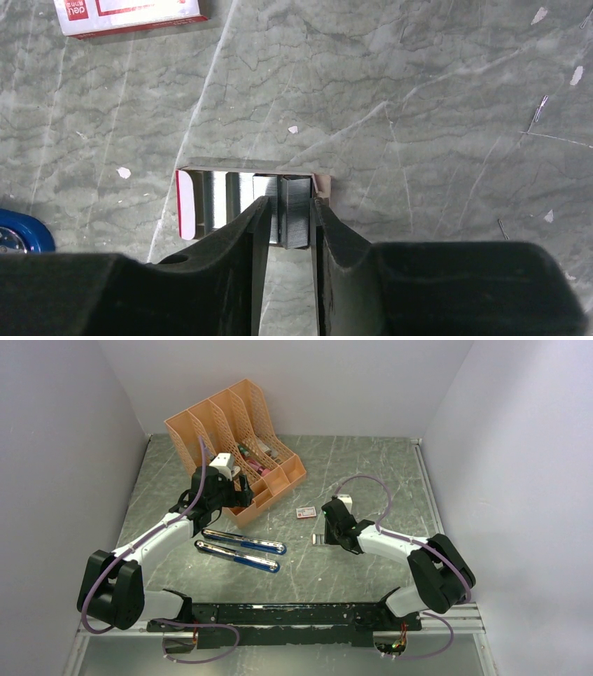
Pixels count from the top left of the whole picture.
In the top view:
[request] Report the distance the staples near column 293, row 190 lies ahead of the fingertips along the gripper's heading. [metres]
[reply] 0.008m
